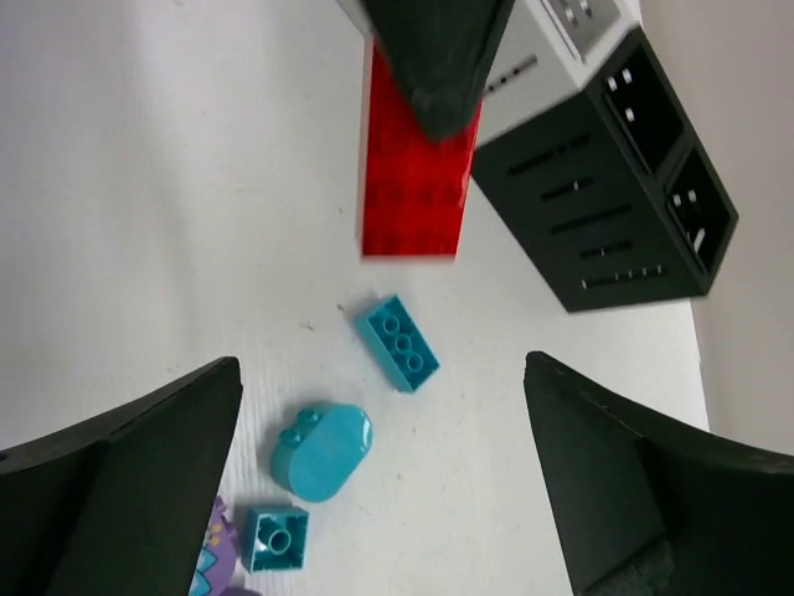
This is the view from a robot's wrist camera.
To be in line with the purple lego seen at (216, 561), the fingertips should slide 90 mm left.
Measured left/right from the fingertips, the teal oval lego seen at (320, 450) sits 41 mm left.
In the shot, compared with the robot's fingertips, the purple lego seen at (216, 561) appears lower.
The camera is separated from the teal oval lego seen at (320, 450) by 290 mm.
